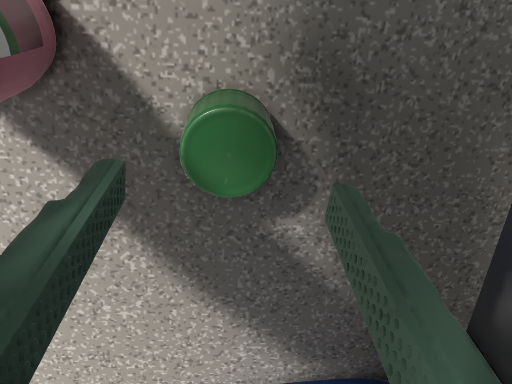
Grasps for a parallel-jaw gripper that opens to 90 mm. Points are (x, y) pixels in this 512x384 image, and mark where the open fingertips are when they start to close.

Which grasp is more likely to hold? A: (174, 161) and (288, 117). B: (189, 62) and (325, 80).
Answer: A

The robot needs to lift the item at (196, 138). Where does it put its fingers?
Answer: [[164, 133], [293, 139]]

